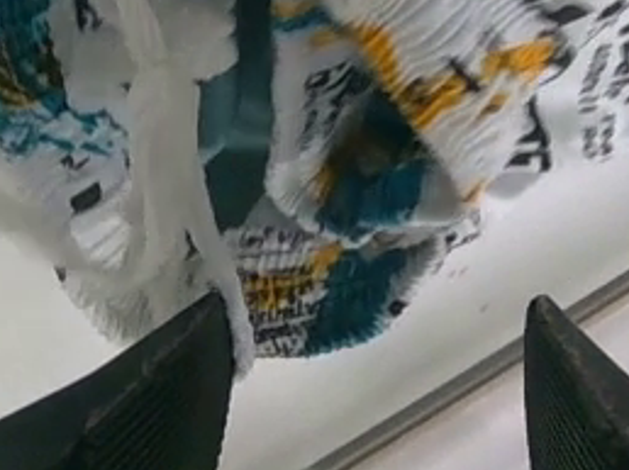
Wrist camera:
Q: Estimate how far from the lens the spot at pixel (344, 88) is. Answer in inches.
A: about 6.0 inches
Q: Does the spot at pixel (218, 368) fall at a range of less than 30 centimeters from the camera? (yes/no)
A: yes
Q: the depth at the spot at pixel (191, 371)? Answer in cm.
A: about 11.9 centimeters
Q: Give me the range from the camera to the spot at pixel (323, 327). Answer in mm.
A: about 198 millimeters
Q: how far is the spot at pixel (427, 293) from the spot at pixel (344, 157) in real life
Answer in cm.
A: about 16.4 centimeters
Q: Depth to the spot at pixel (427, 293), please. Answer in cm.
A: about 32.2 centimeters
